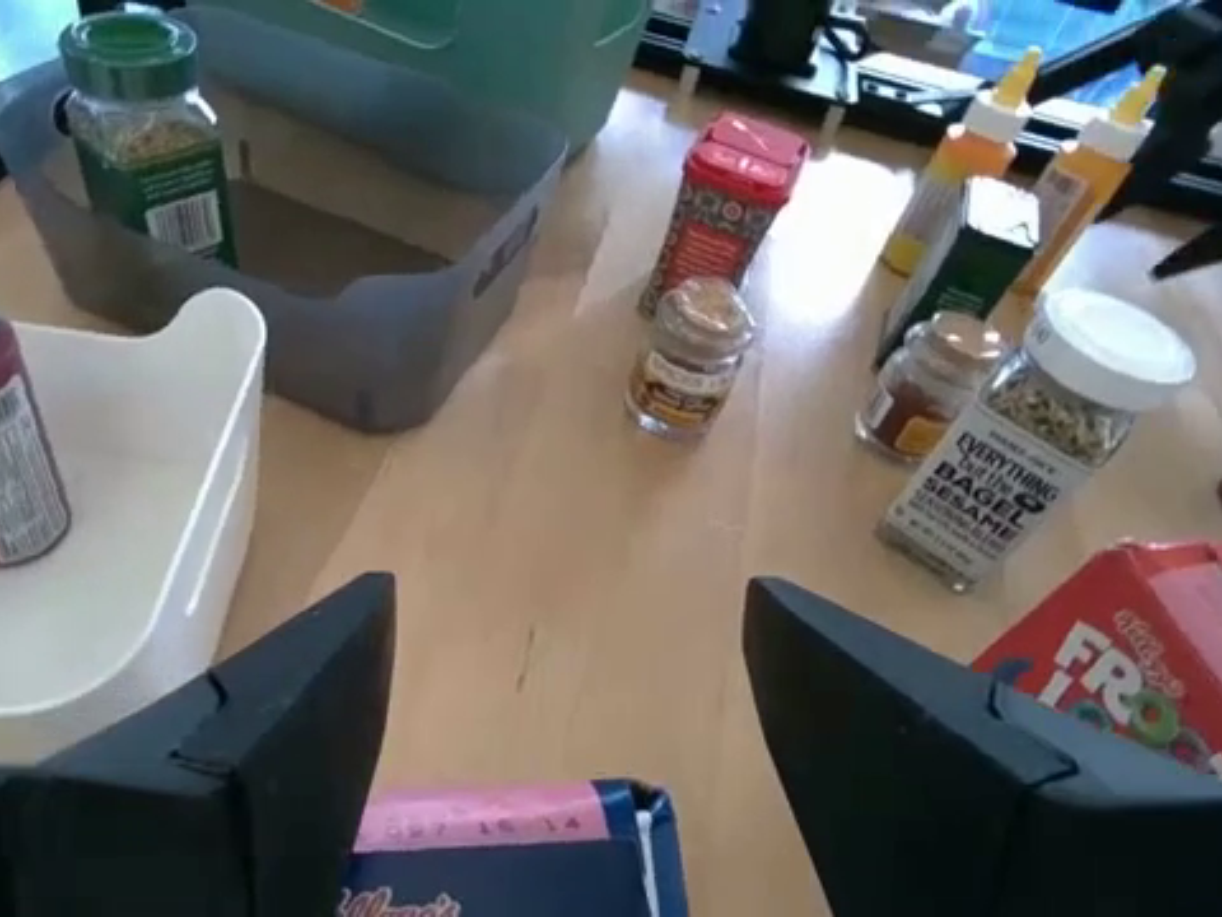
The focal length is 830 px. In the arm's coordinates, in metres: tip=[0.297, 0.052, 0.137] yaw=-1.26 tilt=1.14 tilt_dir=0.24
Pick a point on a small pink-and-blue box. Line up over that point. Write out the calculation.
Small pink-and-blue box: pixel (497, 854)
Where the gripper would land: below the image
Offset right in the image ≈ -0.006 m
Offset up in the image ≈ -0.024 m (as if seen from straight overhead; perspective puts the point's pixel above the landing spot)
Image right, in the arm's axes = (cos(yaw), sin(yaw)) = (cos(-1.26), sin(-1.26)) = (0.306, -0.952)
Image up, in the arm's axes = (-sin(yaw), cos(yaw)) = (0.952, 0.306)
Move = offset right × image right + offset up × image up = -0.006 × (0.306, -0.952) + (-0.024) × (0.952, 0.306) = (-0.025, -0.002) m
New position = tip + move = (0.297, 0.052) + (-0.025, -0.002) = (0.272, 0.050) m
Distance to move = √((-0.025)² + (-0.002)²) = 0.025 m
Lined up before the move (within 0.02 m)? 0.025 ≥ 0.02, so no
